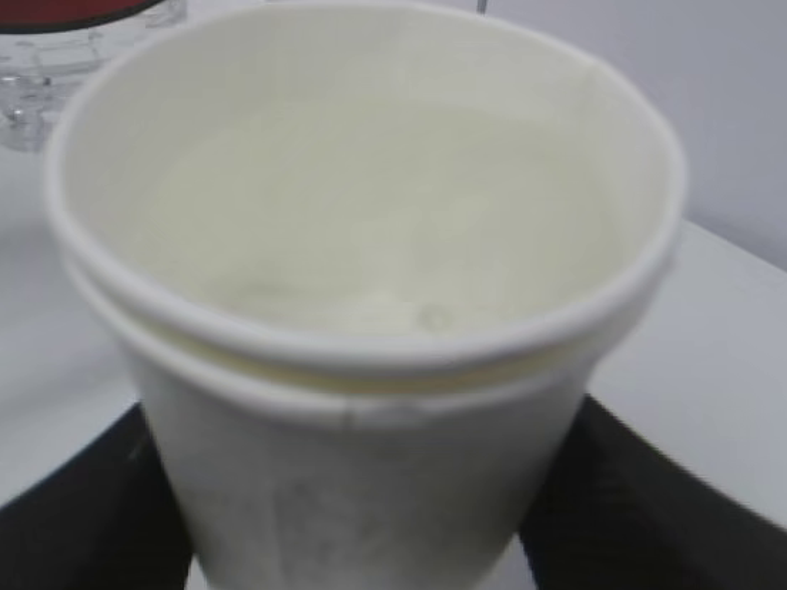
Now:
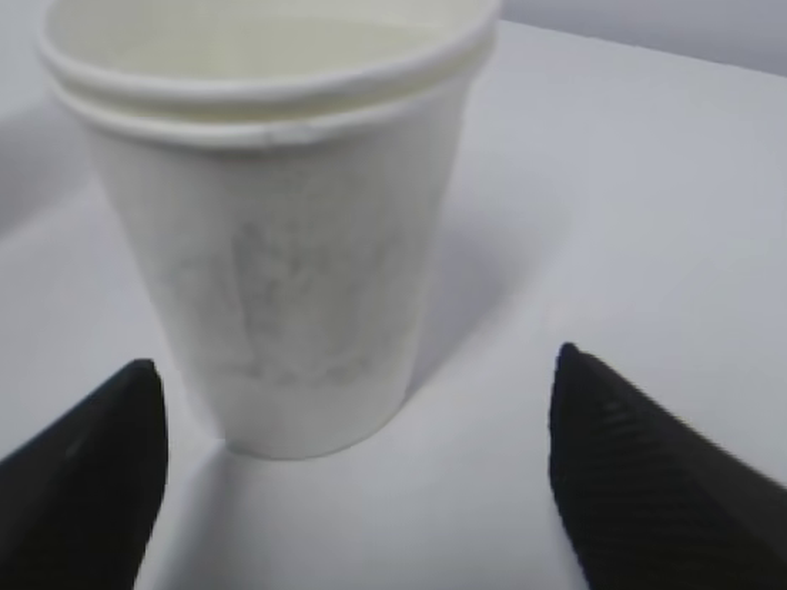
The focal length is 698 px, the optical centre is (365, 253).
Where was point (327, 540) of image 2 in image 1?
out of view
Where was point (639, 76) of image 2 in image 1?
out of view
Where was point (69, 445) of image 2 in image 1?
on the gripper
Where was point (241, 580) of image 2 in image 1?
out of view
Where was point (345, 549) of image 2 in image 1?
out of view
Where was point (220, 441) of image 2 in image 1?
out of view
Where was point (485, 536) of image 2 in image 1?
out of view
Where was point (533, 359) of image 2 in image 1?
out of view
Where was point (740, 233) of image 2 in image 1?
out of view
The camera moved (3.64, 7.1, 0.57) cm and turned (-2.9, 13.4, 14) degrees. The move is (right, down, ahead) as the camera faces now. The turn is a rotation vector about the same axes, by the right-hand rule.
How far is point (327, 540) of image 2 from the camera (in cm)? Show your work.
In image 1: out of view, so can't triangulate
Estimated depth ≈ 13.5 cm
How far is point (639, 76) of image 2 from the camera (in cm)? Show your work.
In image 1: out of view, so can't triangulate
Estimated depth ≈ 30.4 cm
